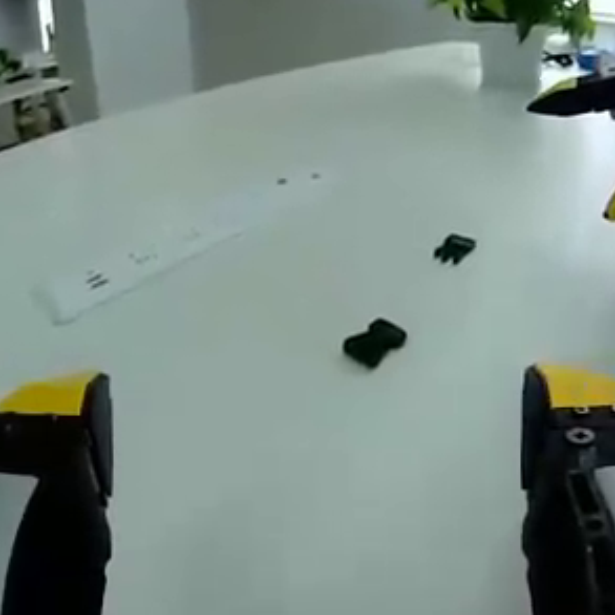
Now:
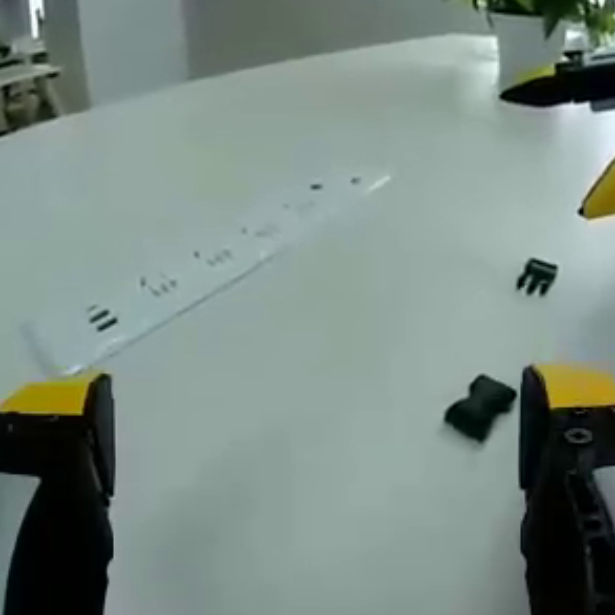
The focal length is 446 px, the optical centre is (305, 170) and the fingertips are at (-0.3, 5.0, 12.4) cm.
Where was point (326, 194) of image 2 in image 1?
[317, 197]
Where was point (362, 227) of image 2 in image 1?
[349, 229]
